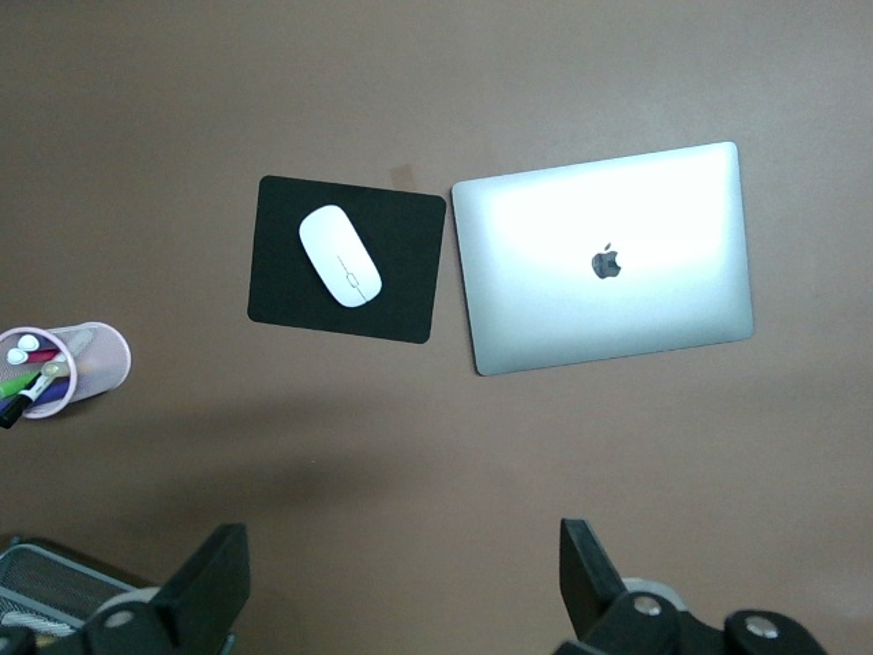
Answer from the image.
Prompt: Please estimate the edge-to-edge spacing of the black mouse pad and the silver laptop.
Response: around 10 mm

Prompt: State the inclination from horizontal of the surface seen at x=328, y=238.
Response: around 9°

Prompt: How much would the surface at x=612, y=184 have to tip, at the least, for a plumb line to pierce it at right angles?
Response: around 1°

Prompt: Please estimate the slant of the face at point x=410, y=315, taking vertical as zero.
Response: around 89°

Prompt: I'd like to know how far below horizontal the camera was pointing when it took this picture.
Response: around 84°

